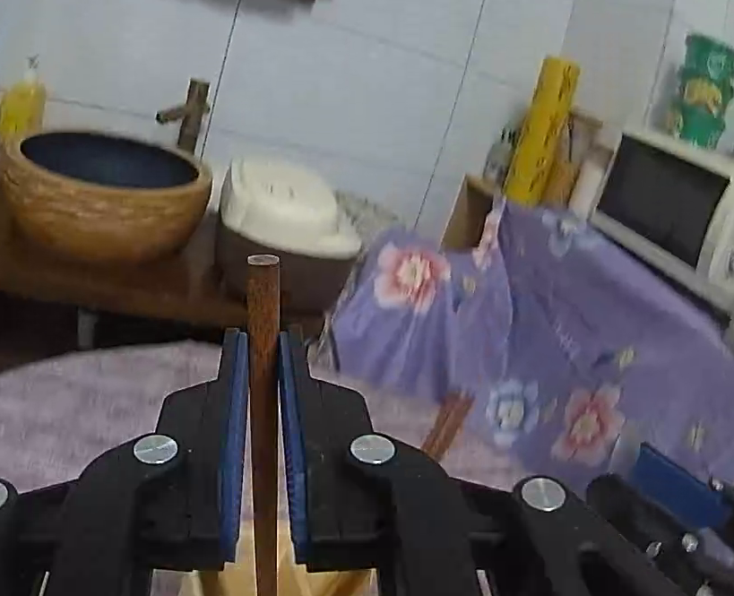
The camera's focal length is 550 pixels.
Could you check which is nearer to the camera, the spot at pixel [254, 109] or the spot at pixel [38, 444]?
The spot at pixel [38, 444]
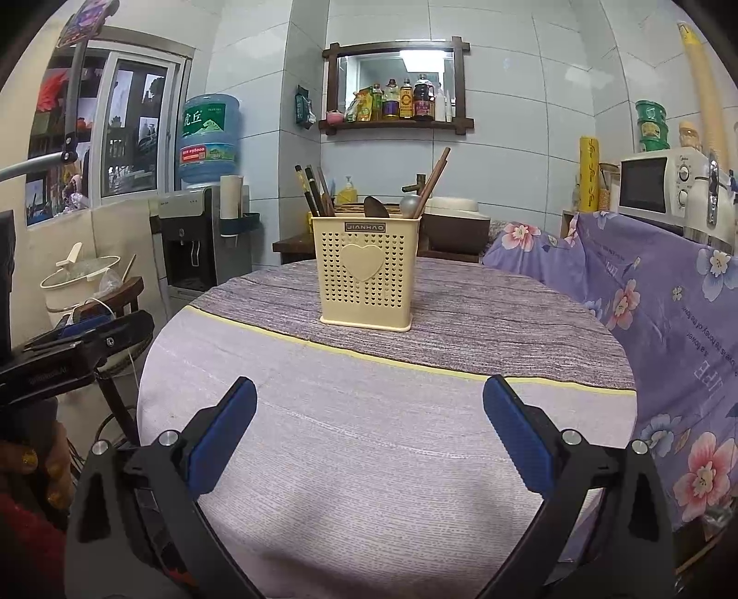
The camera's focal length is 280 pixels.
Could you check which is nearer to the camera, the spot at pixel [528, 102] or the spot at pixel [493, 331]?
The spot at pixel [493, 331]
